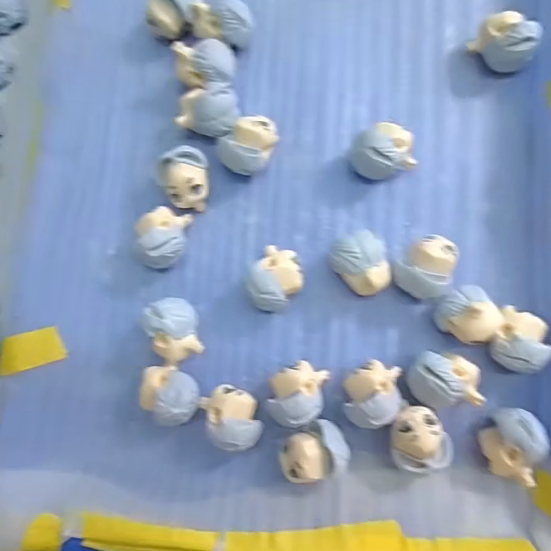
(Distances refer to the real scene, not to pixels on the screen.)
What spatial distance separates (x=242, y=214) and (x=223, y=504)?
0.13 metres

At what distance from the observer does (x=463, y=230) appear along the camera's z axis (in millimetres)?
210

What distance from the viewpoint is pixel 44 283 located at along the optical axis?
19.9 centimetres

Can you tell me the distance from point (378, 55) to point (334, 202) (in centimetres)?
8.0

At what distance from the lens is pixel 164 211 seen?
8.14 inches

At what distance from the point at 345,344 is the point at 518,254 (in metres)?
0.09

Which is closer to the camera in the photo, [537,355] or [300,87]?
[537,355]

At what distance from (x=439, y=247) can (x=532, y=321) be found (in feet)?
0.17

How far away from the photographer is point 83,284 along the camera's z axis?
0.687 feet

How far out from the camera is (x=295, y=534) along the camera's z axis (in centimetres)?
17.7

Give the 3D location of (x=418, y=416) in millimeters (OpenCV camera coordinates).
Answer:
(59, 58, 182)

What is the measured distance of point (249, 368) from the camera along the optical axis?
8.18 inches

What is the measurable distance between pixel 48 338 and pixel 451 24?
0.25 m

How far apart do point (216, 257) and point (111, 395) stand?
3.20 inches

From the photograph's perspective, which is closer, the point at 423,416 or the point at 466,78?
the point at 423,416

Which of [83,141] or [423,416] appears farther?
[83,141]

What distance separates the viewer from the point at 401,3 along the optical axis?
22.7 centimetres

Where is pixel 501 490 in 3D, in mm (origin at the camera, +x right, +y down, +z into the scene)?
(99, 94, 193)

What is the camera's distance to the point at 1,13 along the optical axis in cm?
23.3

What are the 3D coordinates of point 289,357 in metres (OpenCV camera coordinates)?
(0.007, 0.038, 0.207)

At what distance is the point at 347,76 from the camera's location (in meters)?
0.22
